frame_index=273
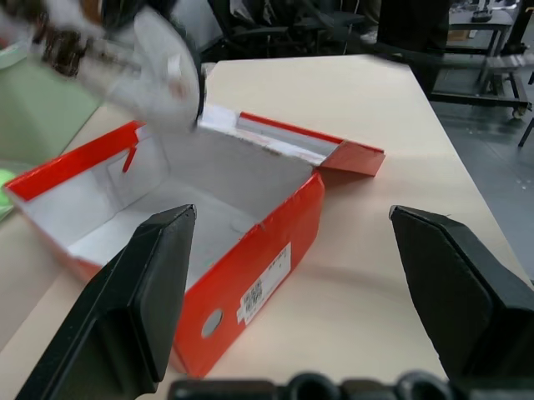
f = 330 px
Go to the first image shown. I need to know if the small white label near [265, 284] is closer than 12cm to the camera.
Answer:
No
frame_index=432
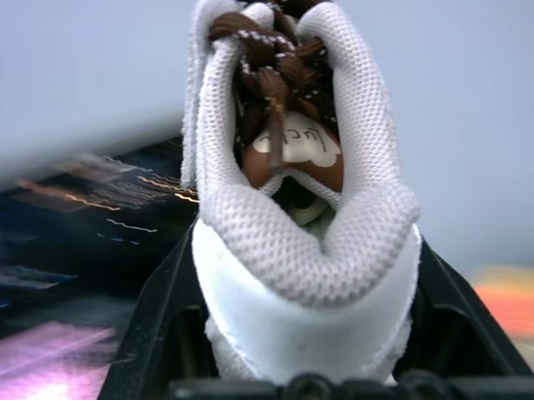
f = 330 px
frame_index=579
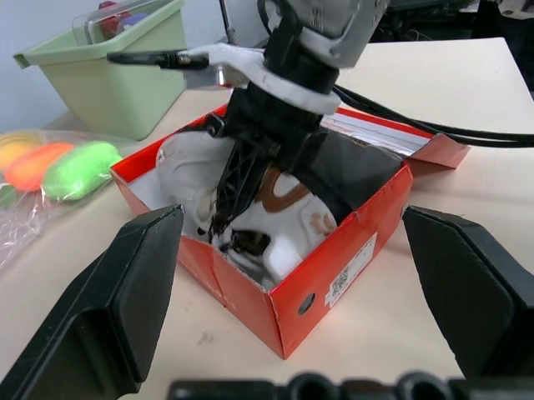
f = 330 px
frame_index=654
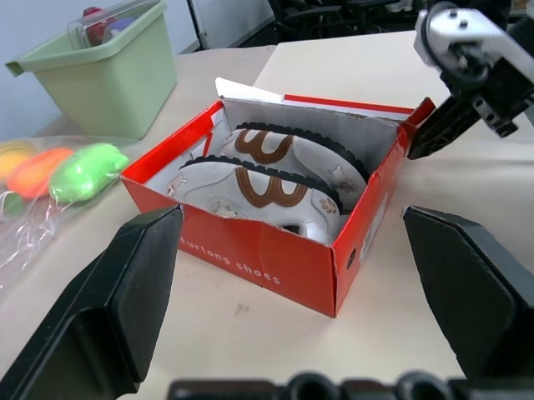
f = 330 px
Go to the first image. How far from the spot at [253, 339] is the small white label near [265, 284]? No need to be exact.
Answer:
Just about 4cm.
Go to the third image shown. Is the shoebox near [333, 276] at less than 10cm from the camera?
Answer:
No
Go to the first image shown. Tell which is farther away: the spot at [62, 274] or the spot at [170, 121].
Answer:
The spot at [62, 274] is the farther one.
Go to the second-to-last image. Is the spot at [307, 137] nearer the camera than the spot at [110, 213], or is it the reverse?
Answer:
I'd say the spot at [307, 137].
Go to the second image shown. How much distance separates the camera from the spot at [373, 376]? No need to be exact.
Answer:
6cm, roughly.
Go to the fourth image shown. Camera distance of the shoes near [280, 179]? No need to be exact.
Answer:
Around 27cm.
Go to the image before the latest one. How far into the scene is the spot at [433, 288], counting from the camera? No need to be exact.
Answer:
Around 9cm.
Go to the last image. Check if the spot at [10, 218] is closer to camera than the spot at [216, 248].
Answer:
No
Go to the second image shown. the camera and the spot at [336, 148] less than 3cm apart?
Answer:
No
